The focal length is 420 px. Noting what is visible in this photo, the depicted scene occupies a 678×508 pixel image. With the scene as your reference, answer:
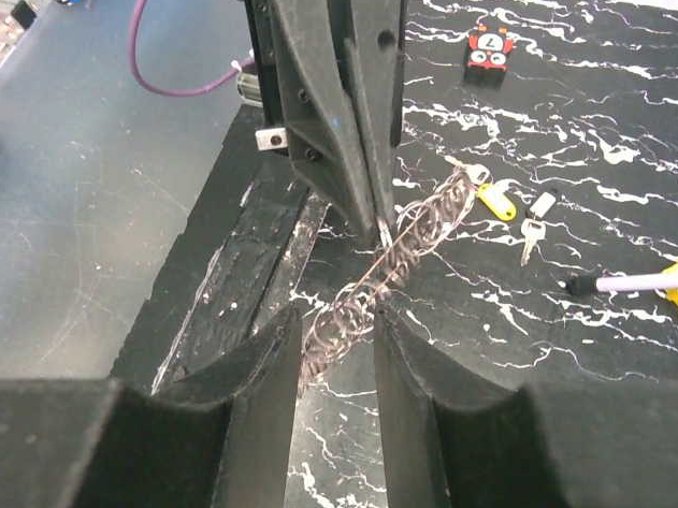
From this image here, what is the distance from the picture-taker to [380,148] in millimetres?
165

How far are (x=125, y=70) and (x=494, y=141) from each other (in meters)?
0.502

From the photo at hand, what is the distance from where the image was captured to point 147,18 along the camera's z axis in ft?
2.013

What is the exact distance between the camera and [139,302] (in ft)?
1.495

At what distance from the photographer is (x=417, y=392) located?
0.072 meters

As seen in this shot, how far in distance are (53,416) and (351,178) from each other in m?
0.141

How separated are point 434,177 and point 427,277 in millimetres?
119

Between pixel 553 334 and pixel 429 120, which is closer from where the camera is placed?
pixel 553 334

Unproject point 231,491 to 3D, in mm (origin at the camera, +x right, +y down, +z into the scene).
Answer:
(-16, 36, 63)

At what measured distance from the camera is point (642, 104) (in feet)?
1.602

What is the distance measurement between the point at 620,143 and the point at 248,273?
44.4 cm

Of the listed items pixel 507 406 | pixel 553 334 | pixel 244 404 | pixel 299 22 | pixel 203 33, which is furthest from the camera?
pixel 203 33

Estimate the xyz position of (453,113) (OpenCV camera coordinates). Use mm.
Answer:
(138, -170, 506)

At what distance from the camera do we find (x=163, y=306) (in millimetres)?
451

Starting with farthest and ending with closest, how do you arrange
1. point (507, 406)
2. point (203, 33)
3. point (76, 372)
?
point (203, 33) > point (76, 372) > point (507, 406)

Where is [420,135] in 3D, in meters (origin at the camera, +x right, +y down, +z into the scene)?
(0.097, -0.140, 0.500)

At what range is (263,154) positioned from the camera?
510 mm

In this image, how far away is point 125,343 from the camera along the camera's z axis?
0.440 m

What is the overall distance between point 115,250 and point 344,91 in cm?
41.0

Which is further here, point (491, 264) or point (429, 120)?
point (429, 120)

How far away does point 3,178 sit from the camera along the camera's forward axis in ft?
1.750

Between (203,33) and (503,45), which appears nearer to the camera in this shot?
(503,45)

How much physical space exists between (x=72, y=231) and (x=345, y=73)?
1.487 feet
